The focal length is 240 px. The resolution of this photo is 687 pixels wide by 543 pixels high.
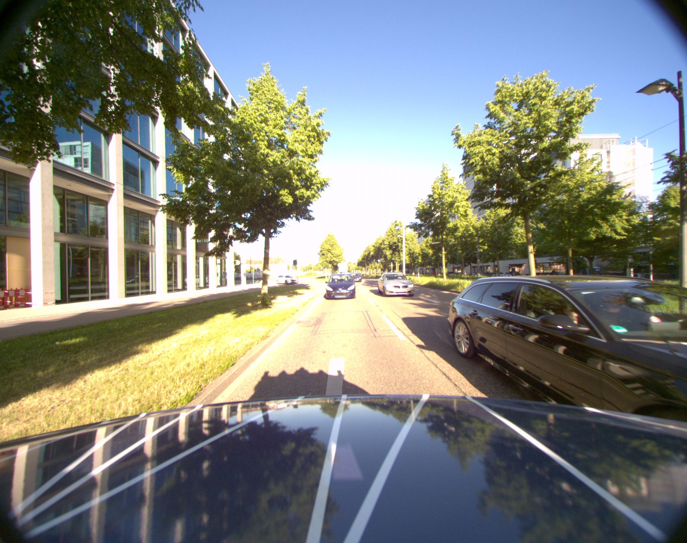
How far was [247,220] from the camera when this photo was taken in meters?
13.3

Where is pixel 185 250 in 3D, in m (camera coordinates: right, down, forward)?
(-16.37, -2.42, 24.82)

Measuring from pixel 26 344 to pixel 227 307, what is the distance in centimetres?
597

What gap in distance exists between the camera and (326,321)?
842cm

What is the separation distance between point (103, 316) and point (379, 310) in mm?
11470

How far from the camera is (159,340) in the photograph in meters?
6.09

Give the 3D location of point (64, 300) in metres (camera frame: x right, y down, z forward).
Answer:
(-17.96, 1.67, 15.45)

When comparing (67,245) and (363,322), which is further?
(67,245)

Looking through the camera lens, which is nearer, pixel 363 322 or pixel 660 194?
pixel 363 322

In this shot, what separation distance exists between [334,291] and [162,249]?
15209 mm

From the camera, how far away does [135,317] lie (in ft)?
31.8

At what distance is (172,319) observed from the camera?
8.73m

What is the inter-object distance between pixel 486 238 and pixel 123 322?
3588cm

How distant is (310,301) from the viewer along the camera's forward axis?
12.8 metres

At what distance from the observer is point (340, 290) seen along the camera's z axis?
44.4ft

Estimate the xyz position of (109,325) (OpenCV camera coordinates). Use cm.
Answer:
(-811, 176, 831)

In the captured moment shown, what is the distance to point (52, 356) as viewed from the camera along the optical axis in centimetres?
494

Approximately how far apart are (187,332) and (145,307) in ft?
25.8

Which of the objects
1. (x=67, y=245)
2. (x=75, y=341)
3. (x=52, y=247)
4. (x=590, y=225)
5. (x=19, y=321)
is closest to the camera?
(x=75, y=341)

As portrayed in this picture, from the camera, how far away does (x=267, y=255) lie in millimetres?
11332

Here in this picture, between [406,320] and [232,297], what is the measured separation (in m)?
13.2

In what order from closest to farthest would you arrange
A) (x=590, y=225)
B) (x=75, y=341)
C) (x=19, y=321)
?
(x=75, y=341), (x=19, y=321), (x=590, y=225)

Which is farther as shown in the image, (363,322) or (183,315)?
(183,315)
